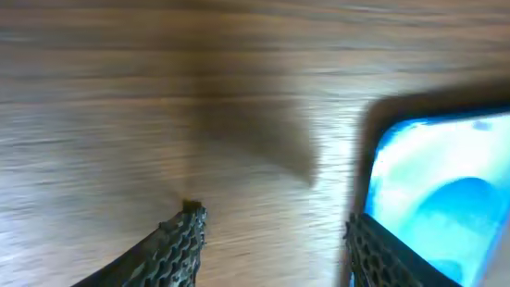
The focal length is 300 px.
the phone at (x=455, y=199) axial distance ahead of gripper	2 cm.
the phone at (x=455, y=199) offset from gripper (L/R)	7 cm right.
